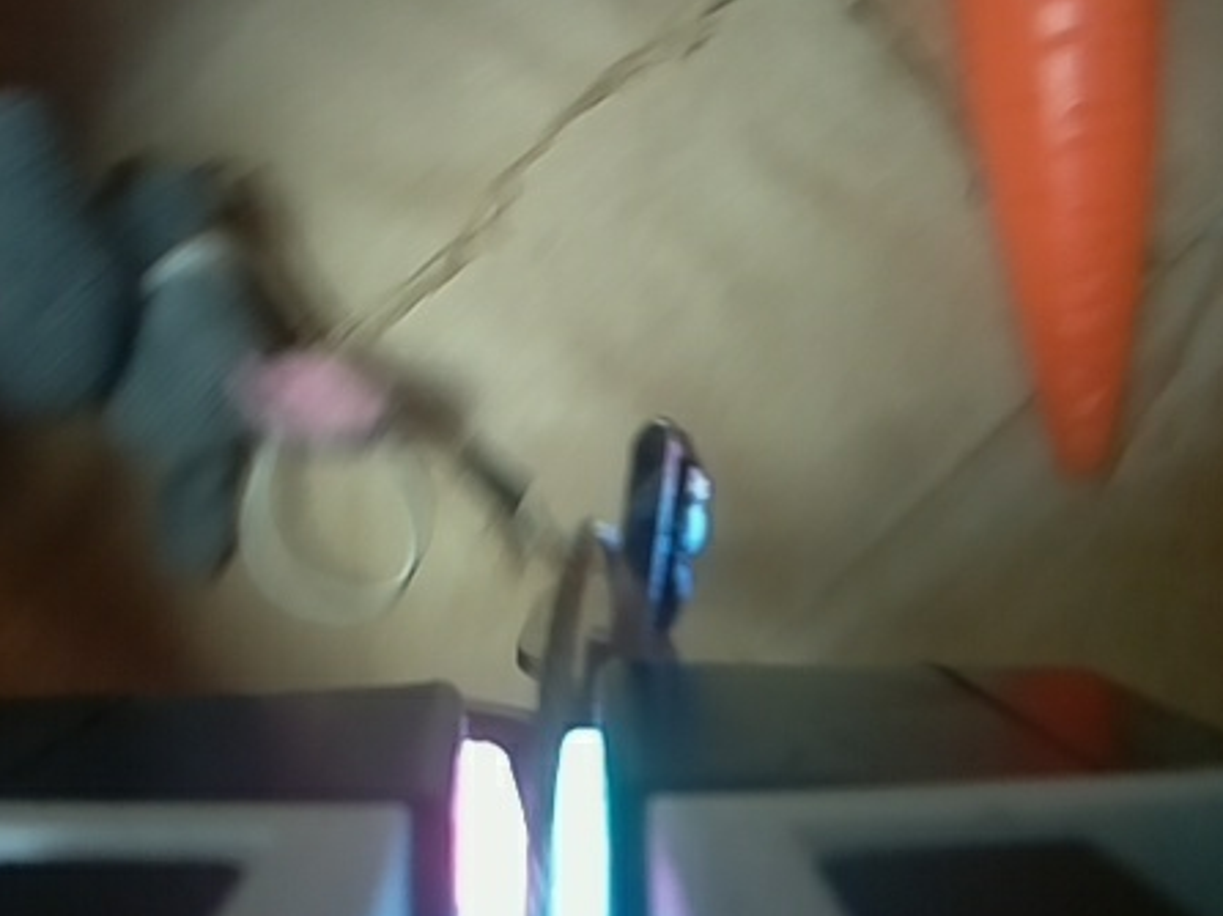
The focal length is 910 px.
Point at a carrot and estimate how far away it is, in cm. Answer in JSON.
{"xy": [1062, 116], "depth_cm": 12.6}
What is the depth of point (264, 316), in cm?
17.3
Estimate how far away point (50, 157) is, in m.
0.139
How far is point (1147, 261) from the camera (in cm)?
13.8
